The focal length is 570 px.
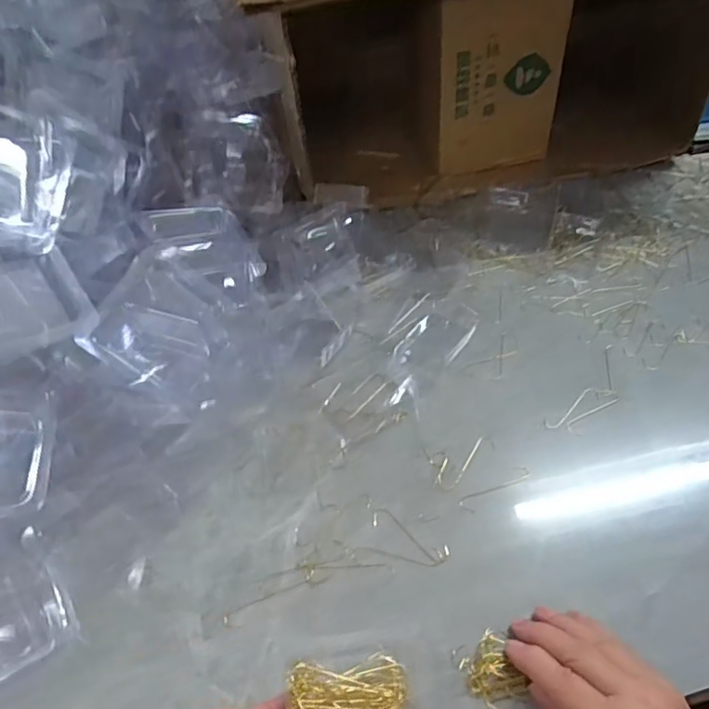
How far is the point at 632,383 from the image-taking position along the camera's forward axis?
0.488m

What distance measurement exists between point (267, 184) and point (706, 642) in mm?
567

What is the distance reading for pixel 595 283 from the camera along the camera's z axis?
1.944ft

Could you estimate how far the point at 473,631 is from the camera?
1.131 feet

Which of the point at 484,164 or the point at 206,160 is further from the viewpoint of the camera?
the point at 484,164

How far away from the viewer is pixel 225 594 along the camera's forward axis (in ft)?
1.256

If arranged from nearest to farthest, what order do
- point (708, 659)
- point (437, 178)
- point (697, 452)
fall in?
point (708, 659), point (697, 452), point (437, 178)

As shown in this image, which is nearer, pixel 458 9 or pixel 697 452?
pixel 697 452

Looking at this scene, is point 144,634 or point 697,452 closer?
point 144,634

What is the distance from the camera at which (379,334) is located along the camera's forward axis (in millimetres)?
545

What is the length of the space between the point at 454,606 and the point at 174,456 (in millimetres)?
248

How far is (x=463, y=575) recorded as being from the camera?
0.374 meters

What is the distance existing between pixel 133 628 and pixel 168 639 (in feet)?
0.084

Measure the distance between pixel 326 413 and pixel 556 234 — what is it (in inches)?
13.84

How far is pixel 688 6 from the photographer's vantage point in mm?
695

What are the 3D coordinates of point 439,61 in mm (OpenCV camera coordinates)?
(99, -308, 668)

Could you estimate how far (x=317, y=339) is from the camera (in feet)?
1.790

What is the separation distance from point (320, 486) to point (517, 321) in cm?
26.0

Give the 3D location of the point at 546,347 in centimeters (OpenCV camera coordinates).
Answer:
(18.5, -0.3, 53.0)

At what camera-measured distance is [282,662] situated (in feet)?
1.128

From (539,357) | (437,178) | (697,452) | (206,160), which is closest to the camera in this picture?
(697,452)

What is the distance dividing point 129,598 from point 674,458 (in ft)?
1.400

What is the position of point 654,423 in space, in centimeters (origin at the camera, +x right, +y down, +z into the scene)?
(26.3, 6.1, 46.3)
